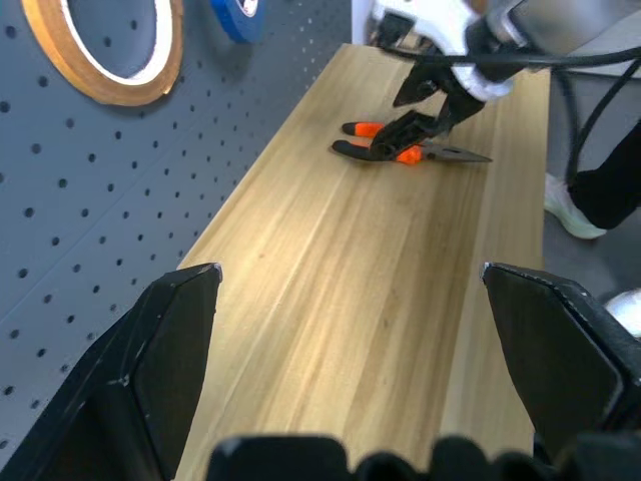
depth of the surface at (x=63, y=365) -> I'd estimate 253mm.
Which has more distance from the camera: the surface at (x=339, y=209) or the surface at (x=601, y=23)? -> It's the surface at (x=339, y=209).
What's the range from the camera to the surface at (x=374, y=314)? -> 302mm, roughly.
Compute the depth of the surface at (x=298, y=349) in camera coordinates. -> The camera is 287mm from the surface at (x=298, y=349).
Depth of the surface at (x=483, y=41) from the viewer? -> Roughly 262mm.
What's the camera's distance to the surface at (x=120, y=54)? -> Close to 235mm.
